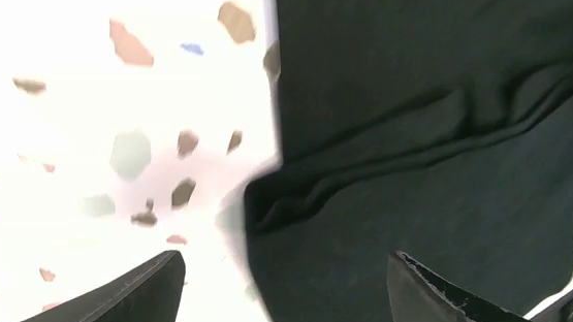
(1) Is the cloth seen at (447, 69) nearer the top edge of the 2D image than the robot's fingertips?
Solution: Yes.
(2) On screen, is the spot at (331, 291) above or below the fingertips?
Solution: The spot at (331, 291) appears below the fingertips in the camera image.
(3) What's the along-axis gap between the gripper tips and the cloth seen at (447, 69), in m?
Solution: I'd say 0.096 metres.
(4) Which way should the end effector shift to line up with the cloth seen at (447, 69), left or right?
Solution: That's right.
